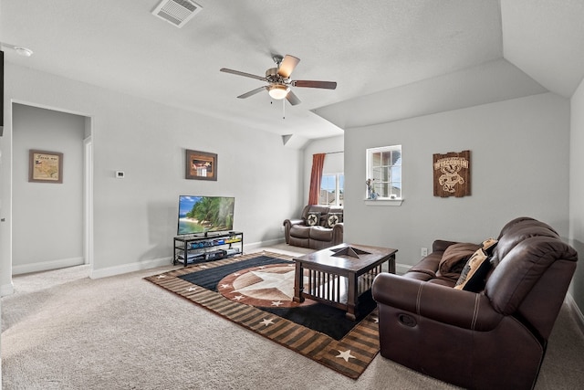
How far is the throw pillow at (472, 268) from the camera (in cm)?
197.8
